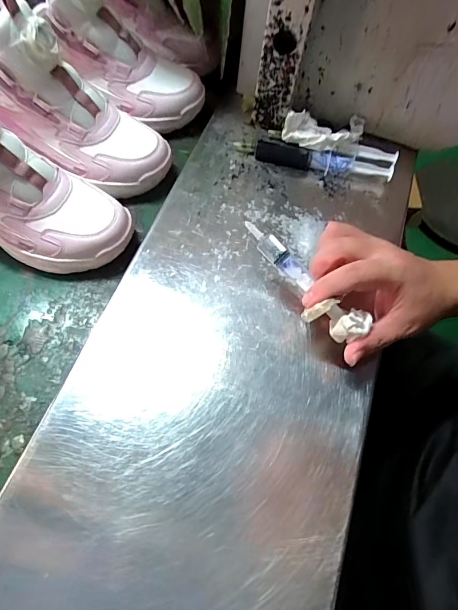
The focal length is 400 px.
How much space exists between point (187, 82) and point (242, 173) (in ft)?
0.44

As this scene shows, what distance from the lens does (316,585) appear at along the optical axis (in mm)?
263

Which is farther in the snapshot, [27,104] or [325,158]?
[325,158]

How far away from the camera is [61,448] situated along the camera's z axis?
0.948 ft

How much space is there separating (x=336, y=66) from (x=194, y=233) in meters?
0.23

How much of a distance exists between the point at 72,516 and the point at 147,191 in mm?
311

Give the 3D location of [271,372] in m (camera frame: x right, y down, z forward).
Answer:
(0.035, 0.056, 0.327)

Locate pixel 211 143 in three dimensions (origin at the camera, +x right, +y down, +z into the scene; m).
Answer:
(-0.020, -0.180, 0.441)

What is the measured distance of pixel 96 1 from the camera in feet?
1.26

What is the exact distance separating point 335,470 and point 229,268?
0.19 meters

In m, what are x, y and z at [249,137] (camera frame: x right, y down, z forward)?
(0.023, -0.191, 0.449)

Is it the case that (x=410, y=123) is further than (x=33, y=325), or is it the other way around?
(x=410, y=123)

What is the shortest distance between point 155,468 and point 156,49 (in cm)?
48.2

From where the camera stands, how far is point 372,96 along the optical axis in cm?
41.9

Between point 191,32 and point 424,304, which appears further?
point 191,32

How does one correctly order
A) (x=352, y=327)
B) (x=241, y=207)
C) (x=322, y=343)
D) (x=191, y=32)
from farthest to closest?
(x=191, y=32)
(x=241, y=207)
(x=322, y=343)
(x=352, y=327)

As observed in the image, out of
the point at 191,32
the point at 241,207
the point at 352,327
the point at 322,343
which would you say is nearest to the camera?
the point at 352,327

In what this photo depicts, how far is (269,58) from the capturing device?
0.38 m

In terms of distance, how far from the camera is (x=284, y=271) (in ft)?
1.05

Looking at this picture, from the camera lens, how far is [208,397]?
314 mm

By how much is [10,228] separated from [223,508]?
0.972 ft

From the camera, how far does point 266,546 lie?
272 millimetres

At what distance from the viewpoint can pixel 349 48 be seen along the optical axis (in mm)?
386
